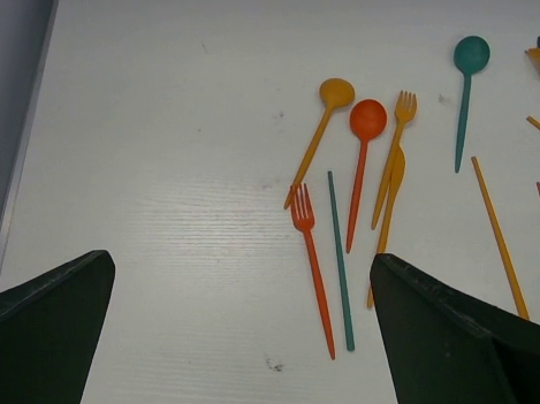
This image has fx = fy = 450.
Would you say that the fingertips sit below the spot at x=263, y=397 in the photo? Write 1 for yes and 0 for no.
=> 0.
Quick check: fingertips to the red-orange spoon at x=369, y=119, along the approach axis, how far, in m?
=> 0.311 m more.
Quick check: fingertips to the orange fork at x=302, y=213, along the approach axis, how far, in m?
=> 0.216 m more.
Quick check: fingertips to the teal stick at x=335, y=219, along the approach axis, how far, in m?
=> 0.210 m more.
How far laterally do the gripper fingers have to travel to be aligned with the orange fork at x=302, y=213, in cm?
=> From here, 5.1 cm to the right.
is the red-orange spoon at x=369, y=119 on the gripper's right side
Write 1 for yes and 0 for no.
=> 1
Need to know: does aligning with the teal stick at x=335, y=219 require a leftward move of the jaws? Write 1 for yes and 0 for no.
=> 0
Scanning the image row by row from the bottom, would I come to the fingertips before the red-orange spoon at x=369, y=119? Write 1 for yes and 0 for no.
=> 1.
